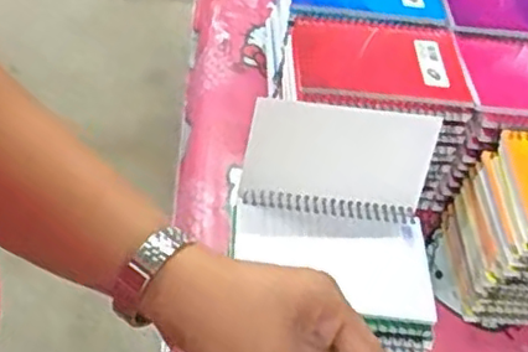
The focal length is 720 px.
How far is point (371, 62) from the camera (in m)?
0.556
